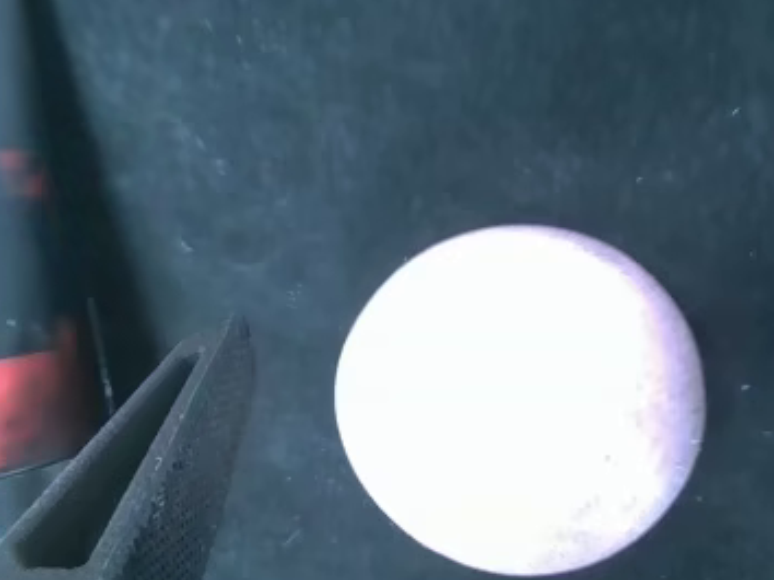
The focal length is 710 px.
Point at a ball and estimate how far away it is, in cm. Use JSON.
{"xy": [521, 379], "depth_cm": 11.1}
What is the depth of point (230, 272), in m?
0.150
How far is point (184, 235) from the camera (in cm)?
14.7
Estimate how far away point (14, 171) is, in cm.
13.3
